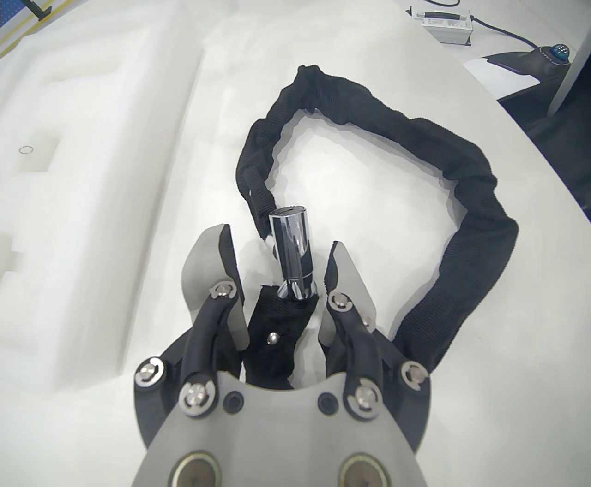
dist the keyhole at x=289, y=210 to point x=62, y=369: 6 in
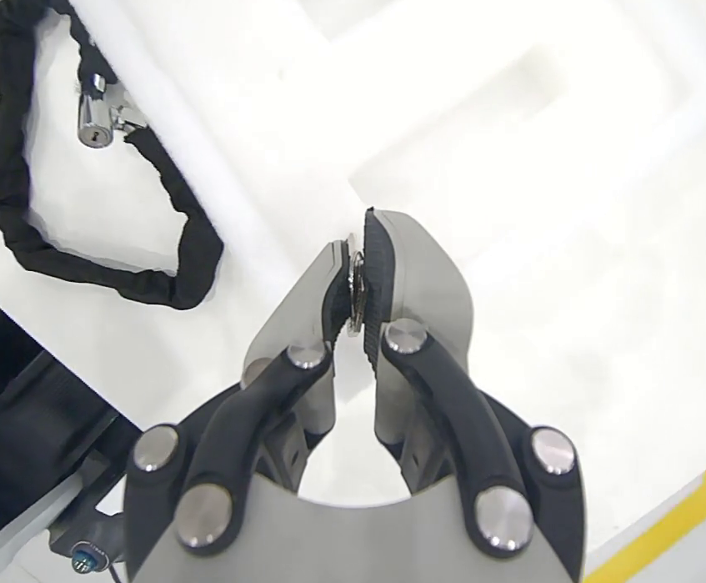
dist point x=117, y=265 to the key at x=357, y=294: 10 in
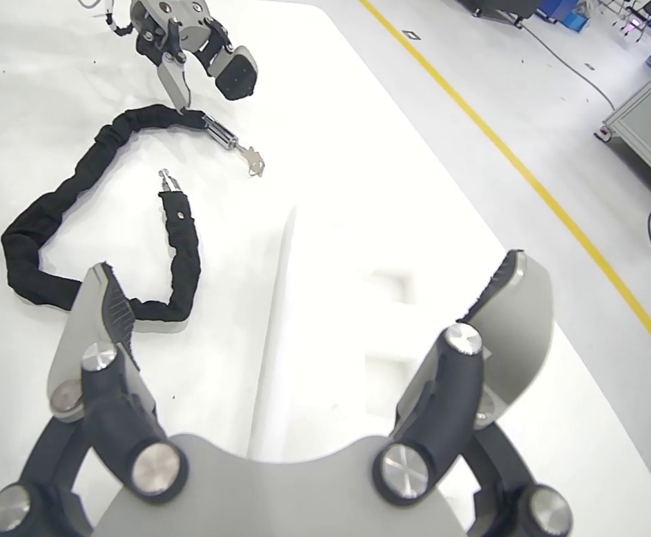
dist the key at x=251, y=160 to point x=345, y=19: 90 in
